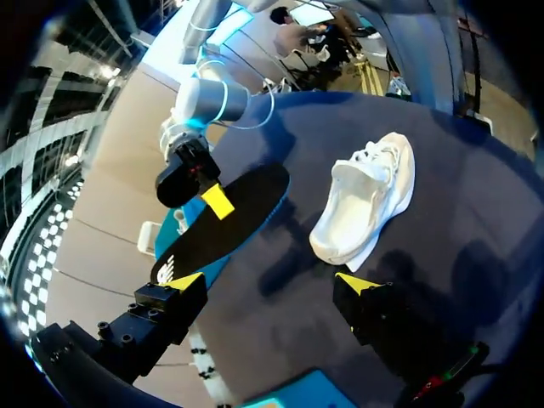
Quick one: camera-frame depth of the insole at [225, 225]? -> 7.8 in.
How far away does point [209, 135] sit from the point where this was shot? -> 82.9 in.
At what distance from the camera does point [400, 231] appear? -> 10.3 in.
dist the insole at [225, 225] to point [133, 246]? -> 97.9 in.
